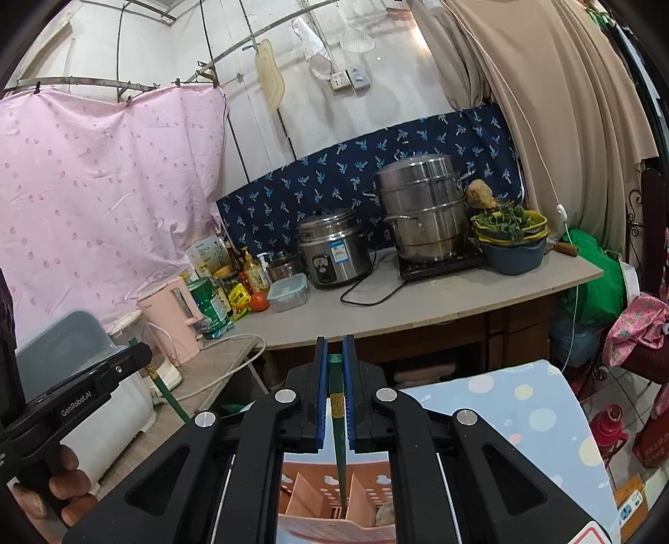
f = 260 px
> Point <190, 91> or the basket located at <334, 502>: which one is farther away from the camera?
Point <190, 91>
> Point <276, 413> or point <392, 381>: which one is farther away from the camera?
Point <392, 381>
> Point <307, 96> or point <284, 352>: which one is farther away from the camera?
Point <307, 96>
